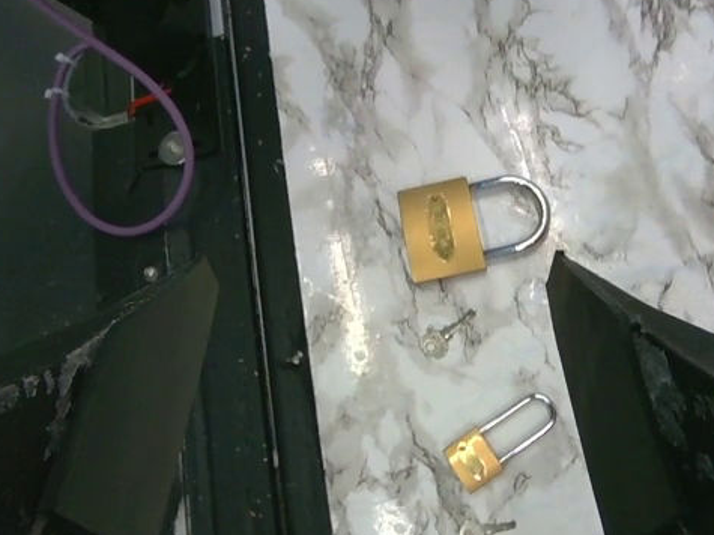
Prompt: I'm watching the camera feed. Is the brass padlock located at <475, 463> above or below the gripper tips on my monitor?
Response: Below

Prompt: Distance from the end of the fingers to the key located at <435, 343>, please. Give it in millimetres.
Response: About 258 millimeters

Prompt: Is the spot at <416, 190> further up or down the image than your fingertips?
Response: Up

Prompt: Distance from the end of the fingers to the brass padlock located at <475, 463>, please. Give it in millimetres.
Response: About 258 millimeters

